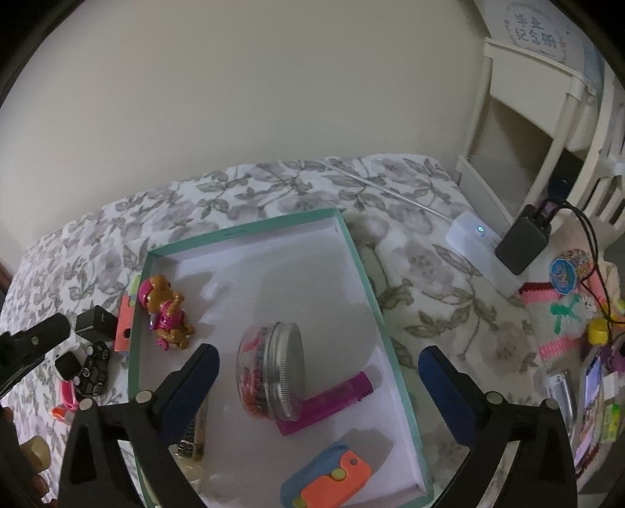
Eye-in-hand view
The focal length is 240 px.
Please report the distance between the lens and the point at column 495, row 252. It's about 8.6 inches away.
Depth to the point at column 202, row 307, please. Approximately 8.9 inches.
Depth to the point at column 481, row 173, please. I'd estimate 16.5 inches.
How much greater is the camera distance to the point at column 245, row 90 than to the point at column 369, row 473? Looks like 6.3 inches.
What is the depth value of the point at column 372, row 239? The depth is 10.7 inches.
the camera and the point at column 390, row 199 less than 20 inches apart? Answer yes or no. yes
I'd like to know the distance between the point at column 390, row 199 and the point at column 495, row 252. Best guess: 6.2 inches.
